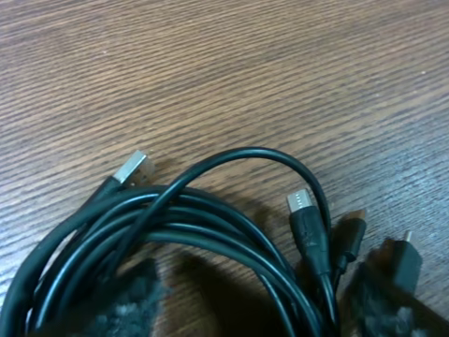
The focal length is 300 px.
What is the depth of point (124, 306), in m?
0.075
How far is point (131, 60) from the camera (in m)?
0.131
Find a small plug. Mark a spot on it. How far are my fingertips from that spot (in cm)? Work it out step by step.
Where the fingertips would meet: pixel (257, 276), depth ≈ 9.5 cm
Small plug: pixel (311, 238), depth ≈ 9.8 cm
Forward = object depth - fingertip depth = 9.8 - 9.5 = 0.3 cm
Right of the fingertips ≈ 1.7 cm
Down from the fingertips ≈ -1.2 cm
Straight-line distance = √(forward² + right² + down²) = √(0.3² + 1.7² + (-1.2)²) = 2.1 cm
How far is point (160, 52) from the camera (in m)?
0.133
